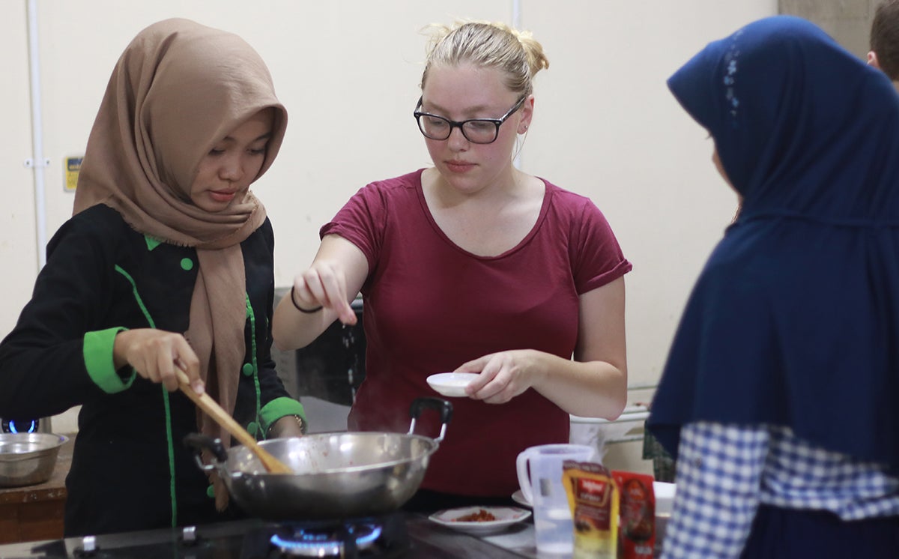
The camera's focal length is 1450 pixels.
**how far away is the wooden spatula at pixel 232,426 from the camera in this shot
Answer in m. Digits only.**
1.98

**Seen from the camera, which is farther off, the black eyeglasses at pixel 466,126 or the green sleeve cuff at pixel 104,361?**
black eyeglasses

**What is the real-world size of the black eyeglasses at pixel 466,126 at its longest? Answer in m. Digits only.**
0.17

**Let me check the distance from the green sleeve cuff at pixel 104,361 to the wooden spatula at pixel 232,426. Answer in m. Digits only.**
0.22

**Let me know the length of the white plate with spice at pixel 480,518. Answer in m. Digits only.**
0.15

